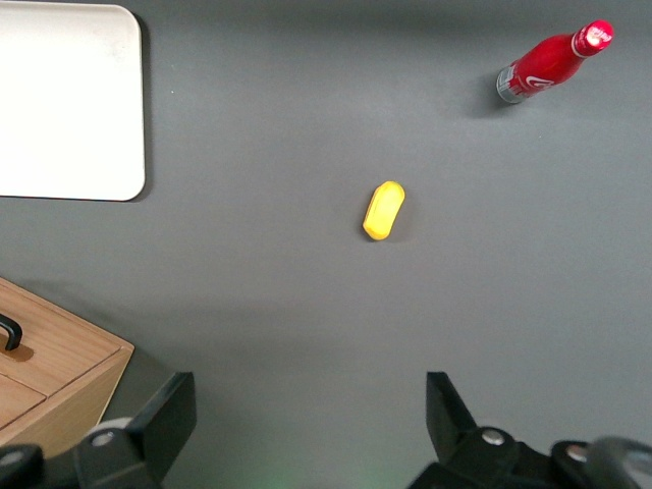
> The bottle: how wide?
It measures about 2.0 in.
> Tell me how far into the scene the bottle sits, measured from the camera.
Around 16.3 in.
